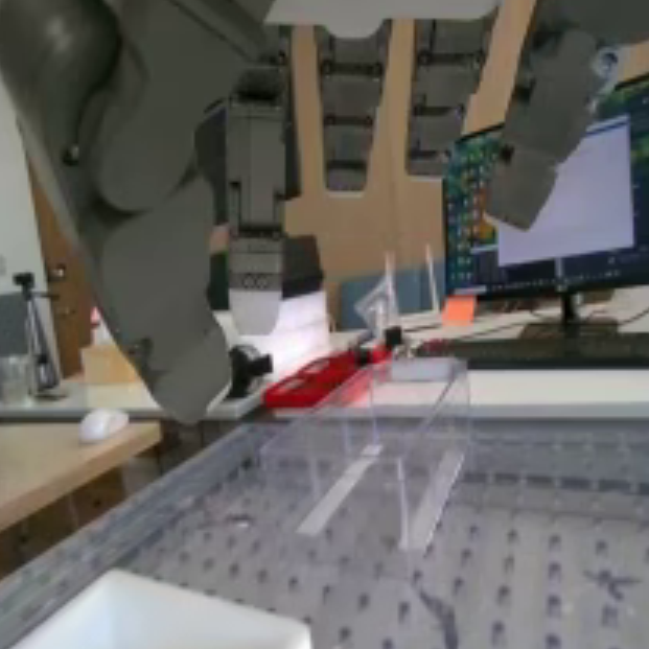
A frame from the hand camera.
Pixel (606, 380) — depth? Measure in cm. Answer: 69.3 cm.
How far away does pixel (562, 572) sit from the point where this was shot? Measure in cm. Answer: 23.7 cm.
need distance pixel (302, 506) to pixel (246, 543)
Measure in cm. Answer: 6.0 cm.
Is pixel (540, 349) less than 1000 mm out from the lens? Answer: Yes.
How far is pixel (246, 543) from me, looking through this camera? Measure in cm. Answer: 32.2 cm.
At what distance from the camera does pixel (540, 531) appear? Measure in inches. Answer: 10.7 in.
